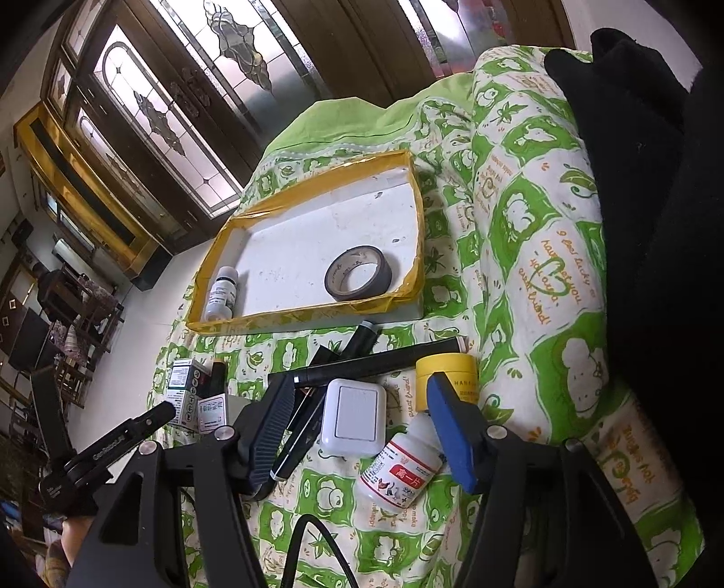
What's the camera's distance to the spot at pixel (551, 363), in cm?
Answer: 7.7 cm.
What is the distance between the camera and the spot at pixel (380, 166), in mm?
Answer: 290 mm.
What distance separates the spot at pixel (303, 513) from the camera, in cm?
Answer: 15.4 cm.
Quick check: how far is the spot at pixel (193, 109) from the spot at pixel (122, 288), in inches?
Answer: 116.3 in.
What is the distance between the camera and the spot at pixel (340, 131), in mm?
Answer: 416 mm.
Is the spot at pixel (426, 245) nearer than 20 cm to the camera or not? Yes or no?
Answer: No.
